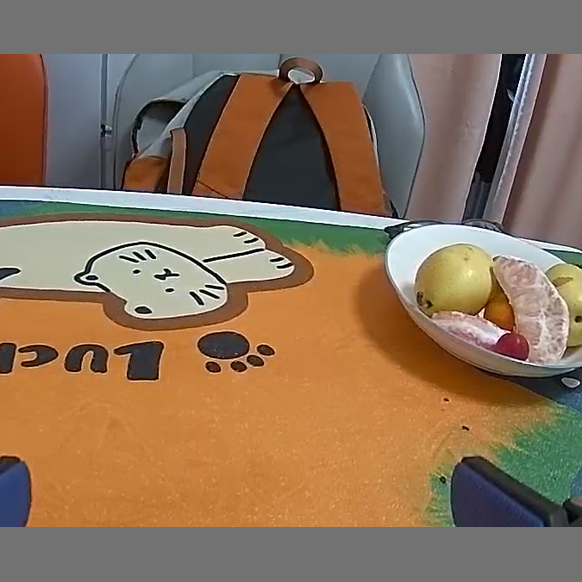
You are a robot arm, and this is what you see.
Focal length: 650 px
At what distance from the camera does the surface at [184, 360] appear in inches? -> 17.4
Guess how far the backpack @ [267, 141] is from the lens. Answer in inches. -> 34.3
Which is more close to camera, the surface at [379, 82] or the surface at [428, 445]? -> surface at [428, 445]
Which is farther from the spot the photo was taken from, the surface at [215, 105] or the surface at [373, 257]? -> surface at [215, 105]
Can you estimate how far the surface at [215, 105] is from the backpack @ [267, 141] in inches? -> 4.0
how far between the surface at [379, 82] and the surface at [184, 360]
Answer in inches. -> 25.9
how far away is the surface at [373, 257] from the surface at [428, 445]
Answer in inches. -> 9.3
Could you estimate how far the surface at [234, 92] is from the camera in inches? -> 35.4
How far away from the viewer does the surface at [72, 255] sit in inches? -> 21.0
